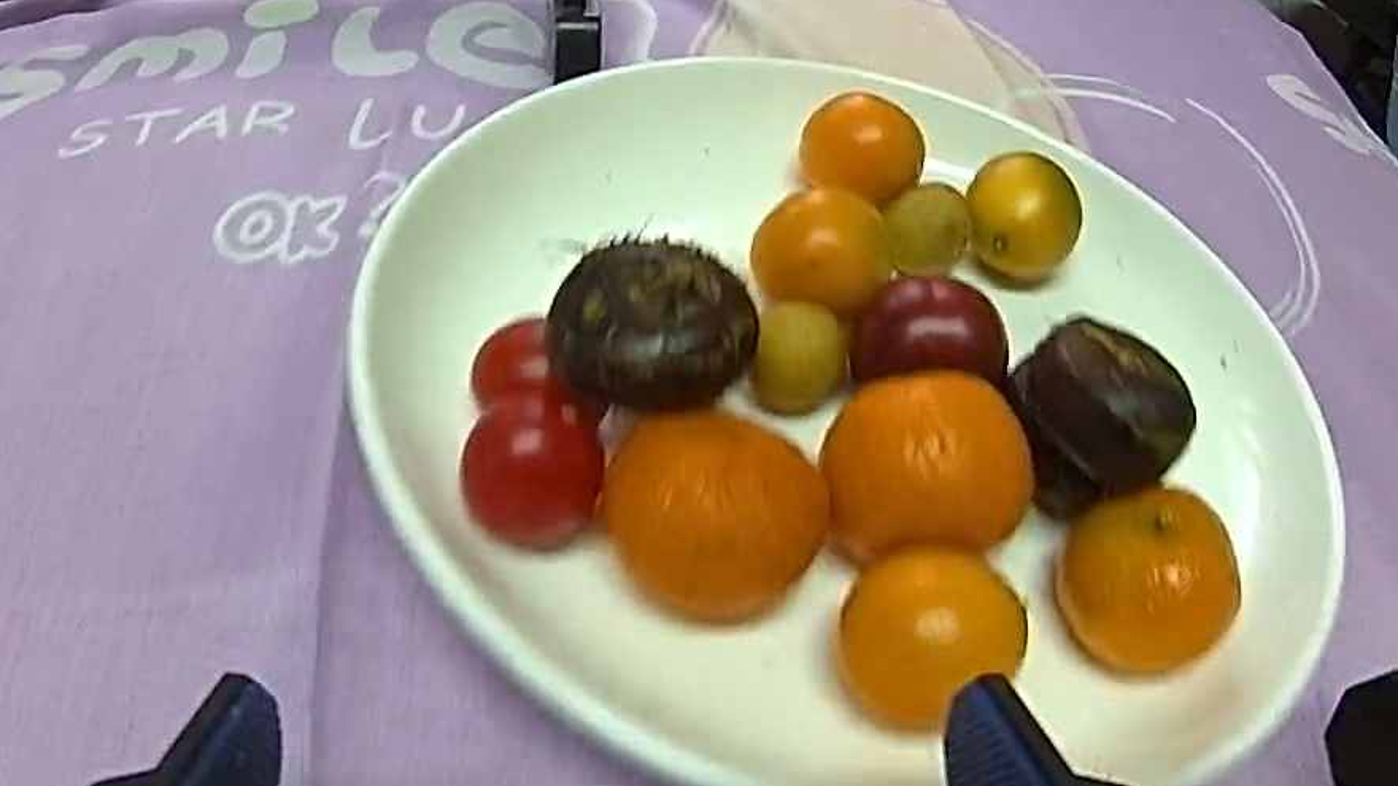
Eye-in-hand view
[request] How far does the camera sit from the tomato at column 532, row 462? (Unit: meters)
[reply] About 0.186 m from the camera.
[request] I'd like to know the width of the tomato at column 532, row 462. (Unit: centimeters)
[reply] Approximately 2.7 cm.
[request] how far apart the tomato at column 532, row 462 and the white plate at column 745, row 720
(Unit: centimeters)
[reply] Roughly 6.4 cm.
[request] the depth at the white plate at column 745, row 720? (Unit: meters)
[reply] I'd estimate 0.181 m.
